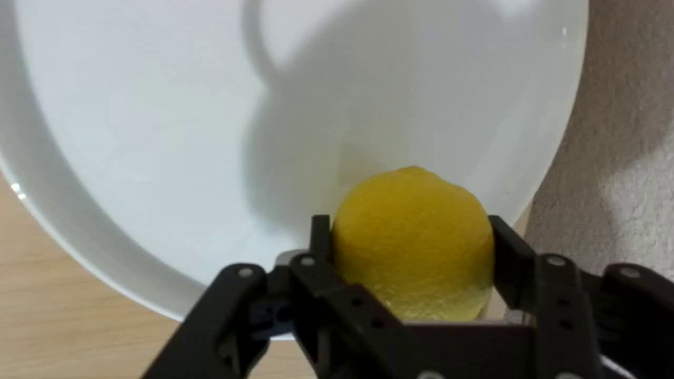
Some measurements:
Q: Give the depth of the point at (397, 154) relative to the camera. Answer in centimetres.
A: 19.5
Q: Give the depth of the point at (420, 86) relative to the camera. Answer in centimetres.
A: 18.7
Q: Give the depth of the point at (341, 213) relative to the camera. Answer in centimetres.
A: 14.9
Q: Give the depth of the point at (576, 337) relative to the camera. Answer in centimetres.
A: 8.2
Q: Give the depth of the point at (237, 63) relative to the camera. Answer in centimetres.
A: 15.5
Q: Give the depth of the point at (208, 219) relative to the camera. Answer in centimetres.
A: 16.6
